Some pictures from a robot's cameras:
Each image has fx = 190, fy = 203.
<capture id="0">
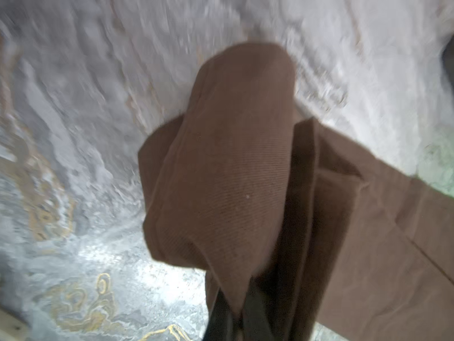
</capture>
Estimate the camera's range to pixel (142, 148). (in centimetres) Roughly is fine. Approximately 16cm.
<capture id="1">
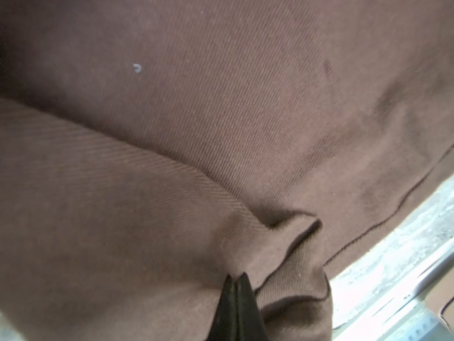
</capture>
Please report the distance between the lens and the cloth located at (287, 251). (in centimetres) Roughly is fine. Approximately 11cm.
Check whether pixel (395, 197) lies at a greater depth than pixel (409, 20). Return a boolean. True
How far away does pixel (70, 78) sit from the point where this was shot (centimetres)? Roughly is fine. Approximately 7cm.
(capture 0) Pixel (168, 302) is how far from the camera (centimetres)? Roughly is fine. Approximately 17cm.
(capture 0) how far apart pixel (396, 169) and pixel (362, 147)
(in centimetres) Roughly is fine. Approximately 8cm.
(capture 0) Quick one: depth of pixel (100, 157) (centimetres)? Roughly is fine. Approximately 15cm.
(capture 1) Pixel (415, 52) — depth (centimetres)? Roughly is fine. Approximately 9cm.
